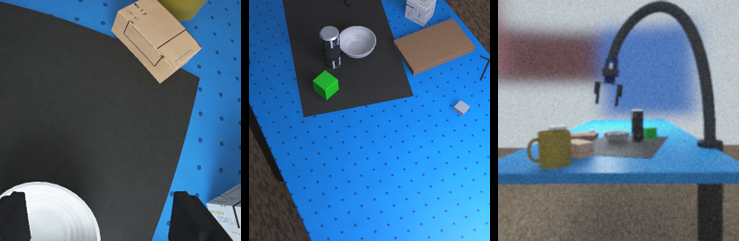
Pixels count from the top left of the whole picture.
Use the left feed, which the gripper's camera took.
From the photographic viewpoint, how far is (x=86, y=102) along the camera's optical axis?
28.2 cm

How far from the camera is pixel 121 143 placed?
0.280m

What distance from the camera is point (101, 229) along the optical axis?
0.819 feet

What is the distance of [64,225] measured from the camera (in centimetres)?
23.8

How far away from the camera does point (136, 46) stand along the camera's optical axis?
0.297 m

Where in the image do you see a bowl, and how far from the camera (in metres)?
(56, 240), 0.232 metres

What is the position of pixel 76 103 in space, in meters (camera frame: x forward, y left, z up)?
(0.279, 0.051, 0.020)

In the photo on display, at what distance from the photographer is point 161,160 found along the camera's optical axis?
0.286 m

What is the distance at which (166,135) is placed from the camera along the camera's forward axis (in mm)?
295

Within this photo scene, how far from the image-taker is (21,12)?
293 millimetres
